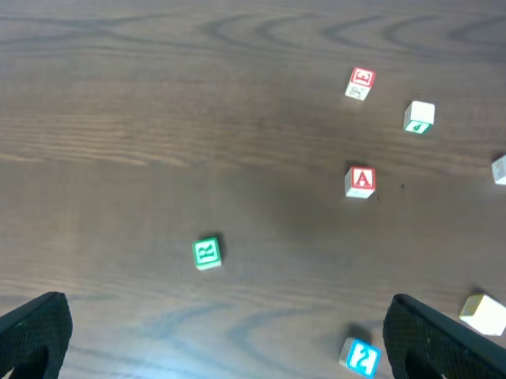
[request] To help a person at the camera spot the green-faced cube located at [206, 247], should I tell them it's right or left of the red-bordered cube located at [361, 177]?
[reply] Left
[request] A mislabeled point sits on the red-bordered cube located at [361, 177] although it was supposed to mark the green-faced cube located at [206, 247]. Is the mistake an offset to the right or left?
[reply] Right
